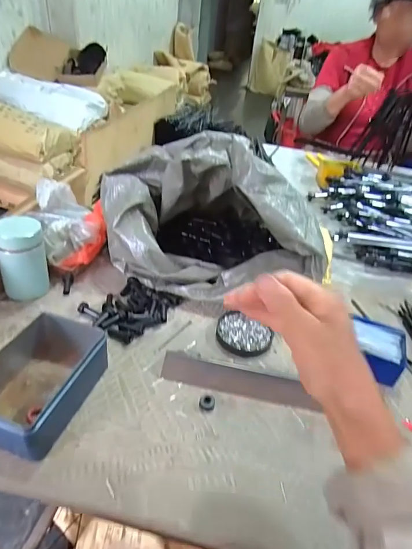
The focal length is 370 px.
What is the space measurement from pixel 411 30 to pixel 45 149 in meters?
1.947

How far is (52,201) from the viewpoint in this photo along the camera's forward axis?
0.652 metres

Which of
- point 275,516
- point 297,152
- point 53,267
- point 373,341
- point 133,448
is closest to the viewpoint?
point 275,516

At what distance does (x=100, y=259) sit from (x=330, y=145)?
4.426 feet

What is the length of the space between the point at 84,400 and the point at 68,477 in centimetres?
8.5

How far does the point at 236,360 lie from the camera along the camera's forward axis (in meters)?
0.525

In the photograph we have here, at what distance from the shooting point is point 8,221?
0.529 m

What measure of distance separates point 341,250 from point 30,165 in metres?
2.108

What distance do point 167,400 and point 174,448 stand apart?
62 mm

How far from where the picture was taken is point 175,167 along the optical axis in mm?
583

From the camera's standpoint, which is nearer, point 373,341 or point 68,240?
point 373,341

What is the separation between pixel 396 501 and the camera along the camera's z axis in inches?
9.34

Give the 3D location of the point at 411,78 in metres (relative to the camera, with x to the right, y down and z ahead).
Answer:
(0.813, -0.779, 1.460)

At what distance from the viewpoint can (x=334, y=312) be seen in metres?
0.277

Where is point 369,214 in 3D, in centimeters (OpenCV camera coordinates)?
(37.1, -13.7, 83.5)

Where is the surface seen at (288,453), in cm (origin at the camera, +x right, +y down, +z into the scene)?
(9.4, 20.4, 41.9)

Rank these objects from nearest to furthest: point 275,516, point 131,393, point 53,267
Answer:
point 275,516 → point 131,393 → point 53,267

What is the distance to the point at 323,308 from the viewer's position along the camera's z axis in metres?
0.280

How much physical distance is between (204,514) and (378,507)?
0.185m

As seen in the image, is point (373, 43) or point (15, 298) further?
point (373, 43)

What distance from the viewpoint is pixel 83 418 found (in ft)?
1.402

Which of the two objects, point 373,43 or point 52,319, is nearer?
point 52,319

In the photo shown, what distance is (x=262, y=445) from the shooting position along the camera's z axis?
42.6cm
